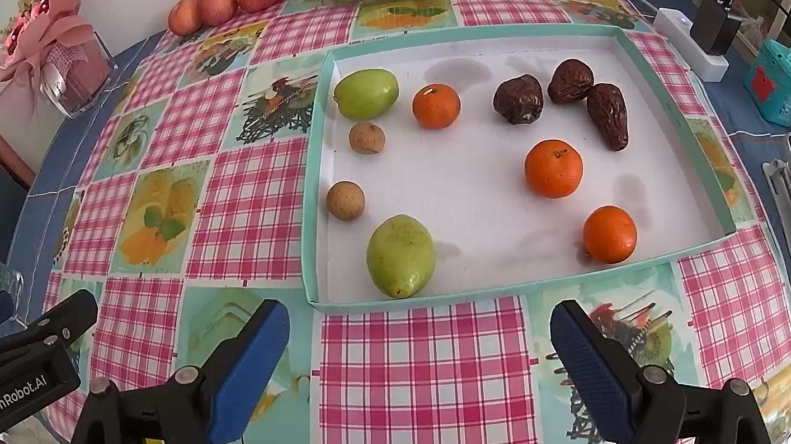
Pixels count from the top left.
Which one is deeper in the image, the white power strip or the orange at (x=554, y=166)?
The white power strip

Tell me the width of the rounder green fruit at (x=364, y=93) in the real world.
4.8 centimeters

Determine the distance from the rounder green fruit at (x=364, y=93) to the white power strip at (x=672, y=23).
38.5 centimeters

